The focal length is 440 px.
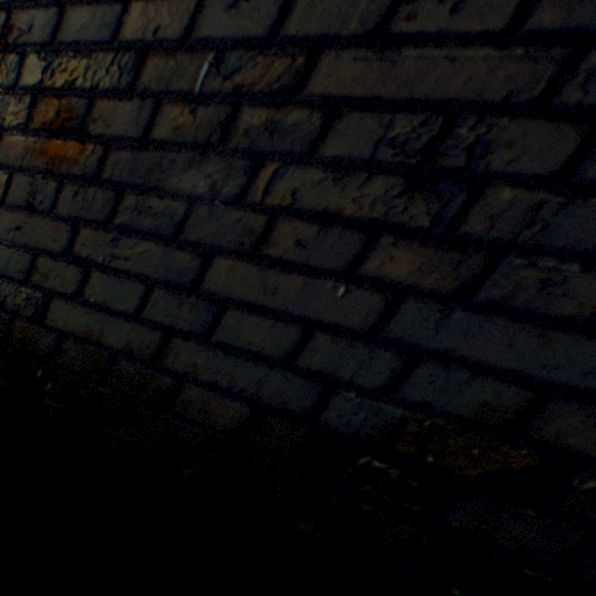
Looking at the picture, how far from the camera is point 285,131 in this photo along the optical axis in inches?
27.1

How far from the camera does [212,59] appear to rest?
75cm

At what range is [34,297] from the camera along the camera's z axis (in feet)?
3.50

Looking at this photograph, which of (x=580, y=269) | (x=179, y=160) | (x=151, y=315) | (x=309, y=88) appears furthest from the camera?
(x=151, y=315)

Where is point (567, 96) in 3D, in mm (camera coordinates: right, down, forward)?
(319, -238, 483)

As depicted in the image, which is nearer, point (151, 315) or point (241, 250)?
point (241, 250)

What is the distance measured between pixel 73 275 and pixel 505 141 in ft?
2.88

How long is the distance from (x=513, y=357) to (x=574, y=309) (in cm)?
10

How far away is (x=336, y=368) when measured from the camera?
0.68 m

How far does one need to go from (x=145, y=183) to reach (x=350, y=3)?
47cm

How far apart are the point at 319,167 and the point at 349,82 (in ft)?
0.41

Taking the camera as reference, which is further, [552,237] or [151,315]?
[151,315]

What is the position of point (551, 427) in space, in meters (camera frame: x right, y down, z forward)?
(0.33, 0.17, 0.52)

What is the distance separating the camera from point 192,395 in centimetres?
85

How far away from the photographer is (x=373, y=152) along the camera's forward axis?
616 millimetres

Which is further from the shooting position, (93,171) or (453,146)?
(93,171)

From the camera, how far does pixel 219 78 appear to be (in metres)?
0.74

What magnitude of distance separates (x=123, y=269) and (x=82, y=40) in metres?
0.44

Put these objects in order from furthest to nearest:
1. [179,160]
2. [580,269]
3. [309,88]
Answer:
[179,160] > [309,88] > [580,269]

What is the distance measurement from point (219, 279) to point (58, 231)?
44 centimetres

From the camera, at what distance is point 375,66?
23.7 inches

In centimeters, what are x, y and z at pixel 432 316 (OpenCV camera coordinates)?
(19, 3, 59)

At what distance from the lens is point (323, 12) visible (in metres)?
0.64
